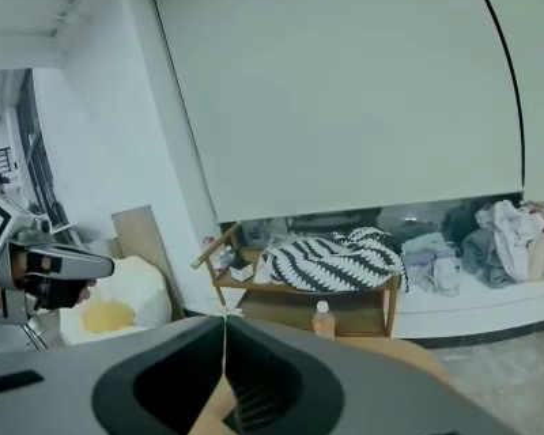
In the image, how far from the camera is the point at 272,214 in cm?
119.0

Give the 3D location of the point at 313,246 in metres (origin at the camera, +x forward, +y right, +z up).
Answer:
(0.852, 0.172, -0.119)

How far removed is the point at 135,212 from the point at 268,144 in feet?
3.601

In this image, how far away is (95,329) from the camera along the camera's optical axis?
967 mm

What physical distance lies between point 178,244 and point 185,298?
51.4cm

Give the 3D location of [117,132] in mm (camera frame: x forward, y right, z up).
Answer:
(1136, -1069, 623)

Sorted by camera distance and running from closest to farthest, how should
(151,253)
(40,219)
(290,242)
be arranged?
1. (40,219)
2. (290,242)
3. (151,253)

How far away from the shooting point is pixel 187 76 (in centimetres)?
104.9

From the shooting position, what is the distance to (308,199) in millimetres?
1094

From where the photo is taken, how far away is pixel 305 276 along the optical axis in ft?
2.089

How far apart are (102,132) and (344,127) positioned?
168.2 centimetres

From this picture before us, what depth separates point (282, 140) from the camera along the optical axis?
103.1 centimetres

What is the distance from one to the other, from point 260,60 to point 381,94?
601 millimetres

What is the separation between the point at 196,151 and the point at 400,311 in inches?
57.60

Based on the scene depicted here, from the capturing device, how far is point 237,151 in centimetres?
112.9

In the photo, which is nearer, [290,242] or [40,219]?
[40,219]

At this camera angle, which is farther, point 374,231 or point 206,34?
point 206,34

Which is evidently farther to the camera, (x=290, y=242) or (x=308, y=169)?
(x=308, y=169)

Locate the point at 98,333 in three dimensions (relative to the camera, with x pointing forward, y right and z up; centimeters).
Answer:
(95.2, -112.1, -80.0)

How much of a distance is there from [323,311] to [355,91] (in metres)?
0.906

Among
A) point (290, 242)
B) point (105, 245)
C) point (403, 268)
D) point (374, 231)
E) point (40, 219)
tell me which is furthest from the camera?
point (105, 245)

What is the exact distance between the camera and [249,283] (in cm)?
76.3

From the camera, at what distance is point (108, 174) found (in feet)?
4.346
